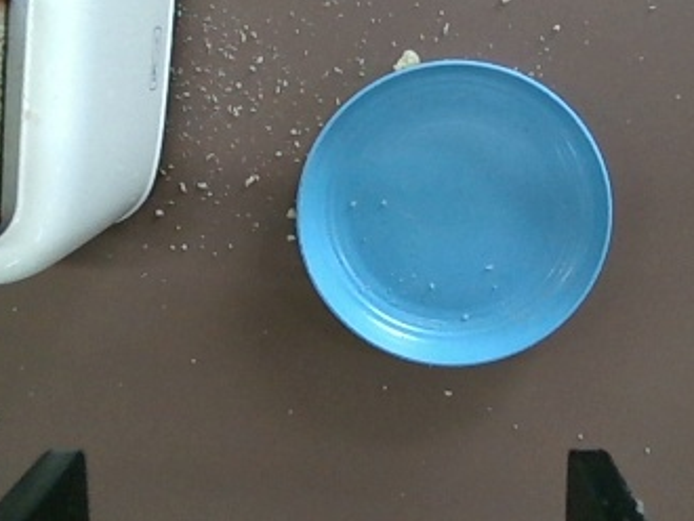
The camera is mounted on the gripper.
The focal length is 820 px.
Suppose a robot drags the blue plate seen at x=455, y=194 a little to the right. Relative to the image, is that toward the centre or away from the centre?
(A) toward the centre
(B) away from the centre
B
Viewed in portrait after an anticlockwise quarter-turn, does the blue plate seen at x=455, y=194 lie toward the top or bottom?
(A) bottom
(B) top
B
